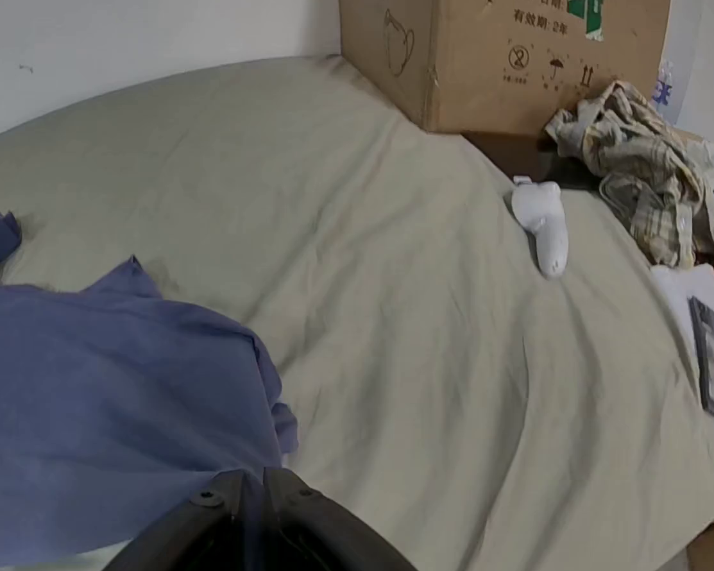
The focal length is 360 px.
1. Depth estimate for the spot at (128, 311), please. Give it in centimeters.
I'd say 24.3 cm.
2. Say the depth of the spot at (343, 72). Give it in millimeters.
Depth: 780 mm.
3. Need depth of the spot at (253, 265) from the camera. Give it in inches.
I'd estimate 12.6 in.
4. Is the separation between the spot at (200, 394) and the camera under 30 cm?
yes
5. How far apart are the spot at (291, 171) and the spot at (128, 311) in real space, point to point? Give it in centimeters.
approx 27.0 cm
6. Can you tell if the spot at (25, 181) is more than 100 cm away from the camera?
no
